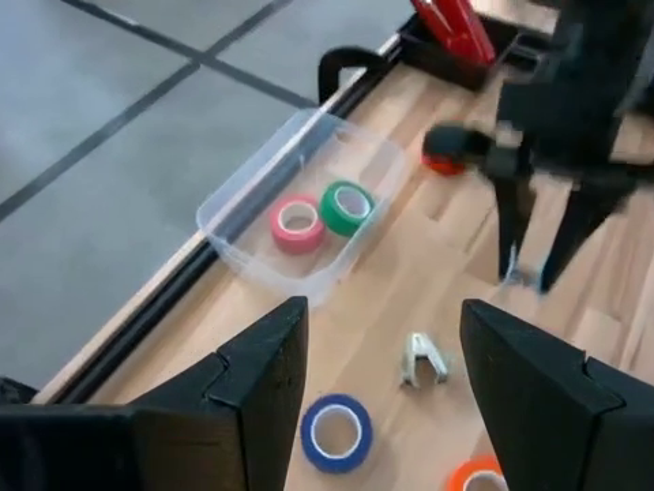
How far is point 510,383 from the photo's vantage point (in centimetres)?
7.9

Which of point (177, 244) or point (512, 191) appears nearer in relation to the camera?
point (512, 191)

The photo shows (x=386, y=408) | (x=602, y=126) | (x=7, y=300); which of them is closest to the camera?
(x=602, y=126)

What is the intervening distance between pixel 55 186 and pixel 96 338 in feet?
5.14

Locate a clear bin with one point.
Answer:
[303,191]

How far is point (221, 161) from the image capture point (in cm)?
177.2

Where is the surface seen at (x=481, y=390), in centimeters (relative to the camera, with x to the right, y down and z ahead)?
(3.3, 3.1, 9.2)

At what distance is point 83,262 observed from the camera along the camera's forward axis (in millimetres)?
1523

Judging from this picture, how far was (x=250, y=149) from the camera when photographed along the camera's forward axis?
71.24 inches

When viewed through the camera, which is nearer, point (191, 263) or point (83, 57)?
point (191, 263)

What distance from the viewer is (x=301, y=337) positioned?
0.09m

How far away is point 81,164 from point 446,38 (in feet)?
5.38

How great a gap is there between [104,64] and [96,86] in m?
0.17

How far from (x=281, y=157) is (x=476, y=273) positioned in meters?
0.26

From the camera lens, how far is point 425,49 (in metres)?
0.63

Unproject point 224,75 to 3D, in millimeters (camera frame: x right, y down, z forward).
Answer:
(-481, -797, 2095)

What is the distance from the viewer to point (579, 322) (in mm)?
435

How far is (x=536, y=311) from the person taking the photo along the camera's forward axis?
0.44 meters
